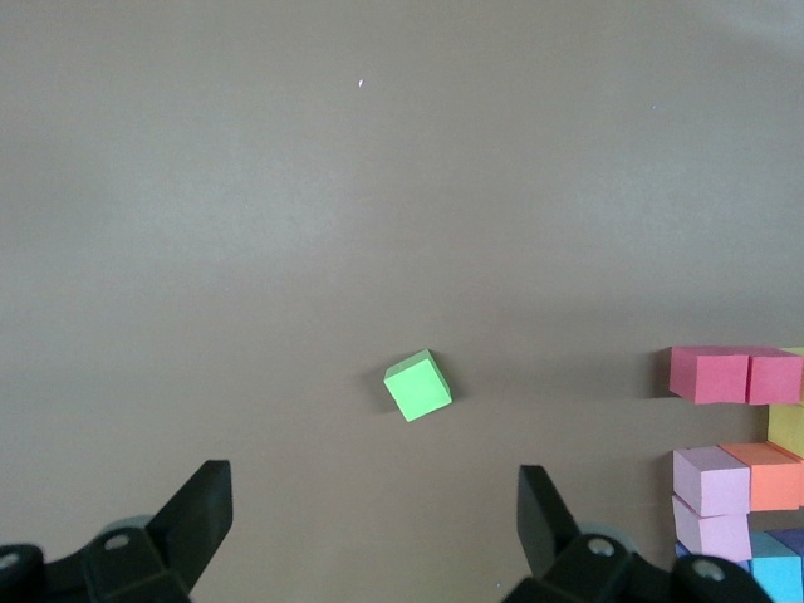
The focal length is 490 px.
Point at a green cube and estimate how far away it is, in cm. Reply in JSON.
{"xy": [417, 386], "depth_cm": 57.6}
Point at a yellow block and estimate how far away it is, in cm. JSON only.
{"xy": [785, 417], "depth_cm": 62.3}
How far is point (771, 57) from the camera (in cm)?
59.0
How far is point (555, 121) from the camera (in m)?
0.60
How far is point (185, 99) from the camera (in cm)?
59.6
